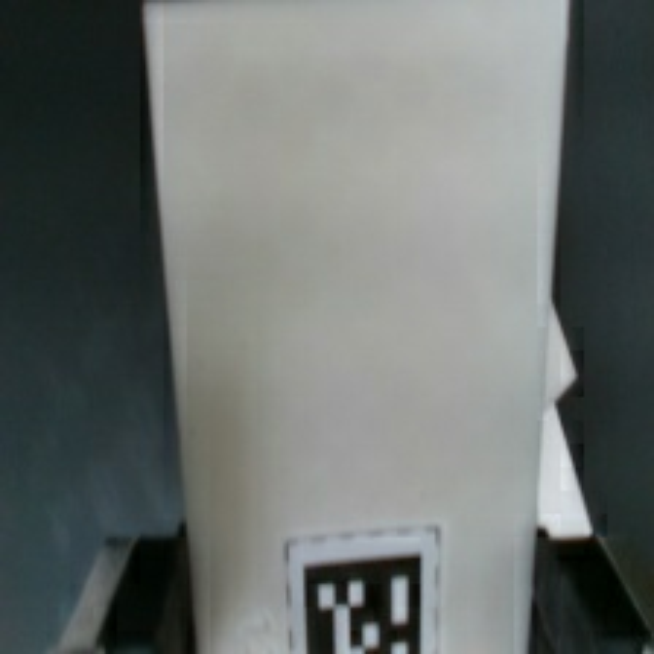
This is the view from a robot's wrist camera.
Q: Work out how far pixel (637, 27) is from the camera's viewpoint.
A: Somewhere near 212 millimetres.
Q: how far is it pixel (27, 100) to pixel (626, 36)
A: Best guess: 281 millimetres.
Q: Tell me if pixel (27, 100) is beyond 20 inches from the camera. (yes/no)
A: No.
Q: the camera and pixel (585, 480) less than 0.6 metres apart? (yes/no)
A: Yes.
